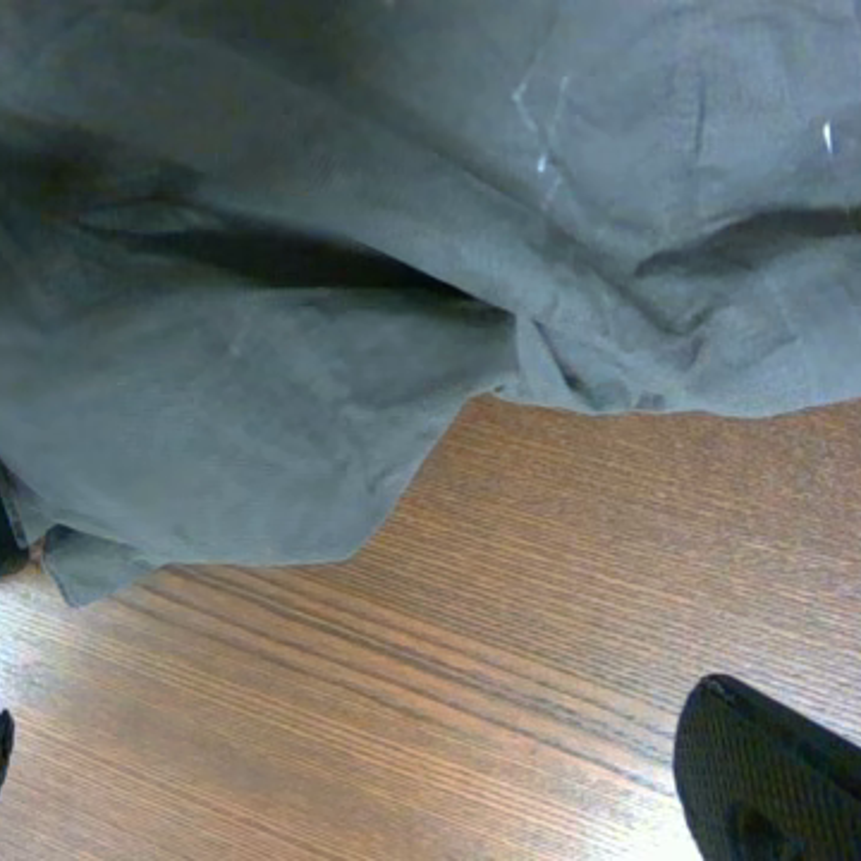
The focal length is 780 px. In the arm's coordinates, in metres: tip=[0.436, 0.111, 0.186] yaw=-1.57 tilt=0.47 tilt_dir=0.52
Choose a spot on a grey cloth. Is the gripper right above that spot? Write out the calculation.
Grey cloth: at (180, 333)
Going straight down, the gripper lands at: (471, 510)
Offset right in the picture ≈ -0.088 m
Offset up in the picture ≈ 0.060 m
Picture right, in the arm's axes = (cos(yaw), sin(yaw)) = (cos(-1.57), sin(-1.57)) = (0.001, -1.000)
Picture up, in the arm's axes = (-sin(yaw), cos(yaw)) = (1.000, 0.001)
Move = offset right × picture right + offset up × picture up = -0.088 × (0.001, -1.000) + 0.060 × (1.000, 0.001) = (0.060, 0.088) m
Goal = tip + move = (0.436, 0.111) + (0.060, 0.088) = (0.496, 0.199) m
Length of the move = √(0.060² + 0.088²) = 0.107 m
Lined up (within 0.02 m)? 0.107 ≥ 0.02, so no
